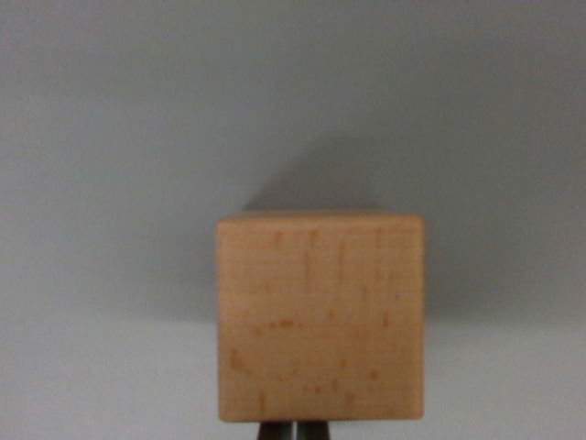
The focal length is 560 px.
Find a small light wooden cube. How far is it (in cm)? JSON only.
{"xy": [320, 288], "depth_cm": 11.3}
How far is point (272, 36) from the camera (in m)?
0.156
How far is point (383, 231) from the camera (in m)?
0.112
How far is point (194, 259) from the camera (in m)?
0.160
